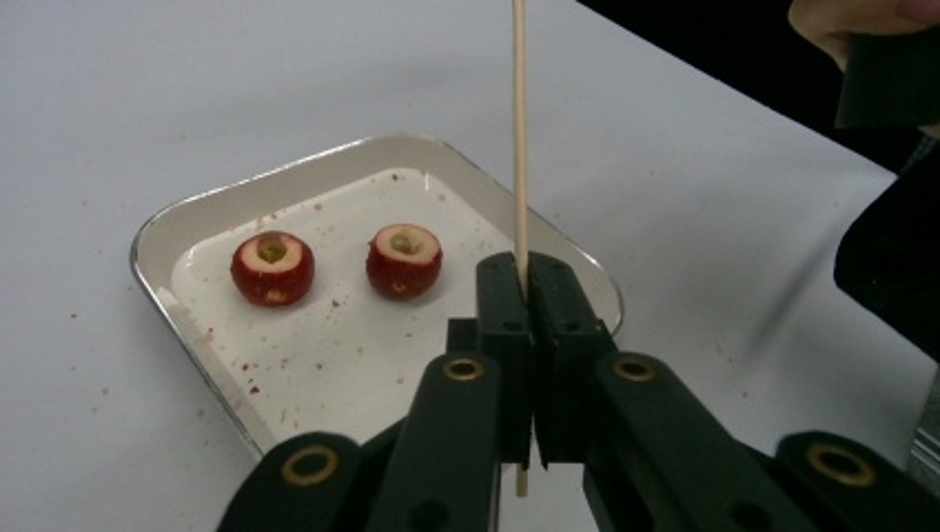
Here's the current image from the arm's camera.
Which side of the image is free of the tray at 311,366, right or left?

right

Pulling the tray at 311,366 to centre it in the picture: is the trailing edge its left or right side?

left

